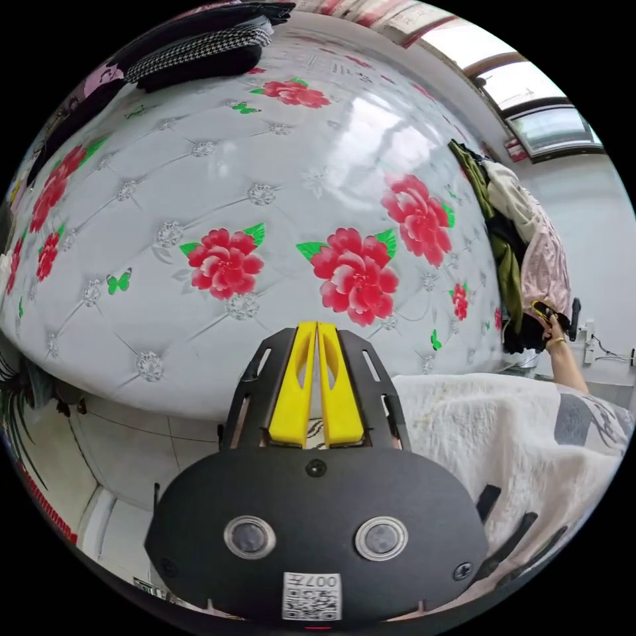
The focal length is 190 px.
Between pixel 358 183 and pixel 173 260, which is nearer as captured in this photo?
pixel 173 260

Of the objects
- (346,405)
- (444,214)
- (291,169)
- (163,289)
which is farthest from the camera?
(444,214)

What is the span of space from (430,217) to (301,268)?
337mm

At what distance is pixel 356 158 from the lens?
26.5cm

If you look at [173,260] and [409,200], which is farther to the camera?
[409,200]

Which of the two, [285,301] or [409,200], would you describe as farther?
[409,200]

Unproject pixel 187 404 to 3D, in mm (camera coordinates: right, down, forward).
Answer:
(-158, 97, 176)

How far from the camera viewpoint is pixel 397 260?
0.294m

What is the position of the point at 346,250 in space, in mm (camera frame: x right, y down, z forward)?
(40, -106, 258)

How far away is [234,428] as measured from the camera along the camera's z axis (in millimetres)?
61

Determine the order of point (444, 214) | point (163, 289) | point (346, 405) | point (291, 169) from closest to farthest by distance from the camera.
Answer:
point (346, 405), point (163, 289), point (291, 169), point (444, 214)

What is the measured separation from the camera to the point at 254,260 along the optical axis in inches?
8.29

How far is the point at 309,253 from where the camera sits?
0.237 metres

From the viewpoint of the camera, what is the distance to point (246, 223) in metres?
0.206

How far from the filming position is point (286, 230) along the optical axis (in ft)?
0.738

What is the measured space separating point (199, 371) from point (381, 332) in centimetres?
25.2

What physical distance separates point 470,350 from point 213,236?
601 millimetres

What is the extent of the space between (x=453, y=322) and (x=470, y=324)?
9.9 cm

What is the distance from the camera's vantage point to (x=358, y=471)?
45 mm

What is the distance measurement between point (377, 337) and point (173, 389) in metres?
0.283

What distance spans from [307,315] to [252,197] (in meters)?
0.175

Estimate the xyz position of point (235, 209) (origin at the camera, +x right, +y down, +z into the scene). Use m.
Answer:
(-0.108, -0.146, 0.200)

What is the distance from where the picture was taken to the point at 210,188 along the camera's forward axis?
18.5 centimetres
